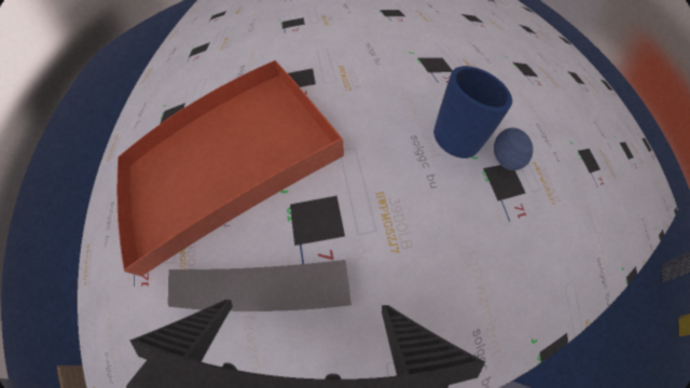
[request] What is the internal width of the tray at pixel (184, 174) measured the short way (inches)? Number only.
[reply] 6
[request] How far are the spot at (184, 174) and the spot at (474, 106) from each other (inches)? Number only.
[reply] 11
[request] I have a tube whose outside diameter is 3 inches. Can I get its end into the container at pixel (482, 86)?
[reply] No
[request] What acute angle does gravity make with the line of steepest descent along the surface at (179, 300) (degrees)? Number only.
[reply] 90
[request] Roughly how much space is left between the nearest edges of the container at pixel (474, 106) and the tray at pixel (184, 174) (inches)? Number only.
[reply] 4
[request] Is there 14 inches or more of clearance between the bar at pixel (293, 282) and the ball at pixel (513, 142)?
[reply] No
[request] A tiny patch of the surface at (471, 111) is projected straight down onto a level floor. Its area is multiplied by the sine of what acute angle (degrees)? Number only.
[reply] 0
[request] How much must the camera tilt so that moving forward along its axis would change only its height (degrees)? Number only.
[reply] 26
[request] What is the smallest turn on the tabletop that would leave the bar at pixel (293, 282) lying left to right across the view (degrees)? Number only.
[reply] 7
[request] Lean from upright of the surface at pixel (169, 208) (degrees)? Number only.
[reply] 90
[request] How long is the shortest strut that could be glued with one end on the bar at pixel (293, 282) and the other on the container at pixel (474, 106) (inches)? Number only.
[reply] 6
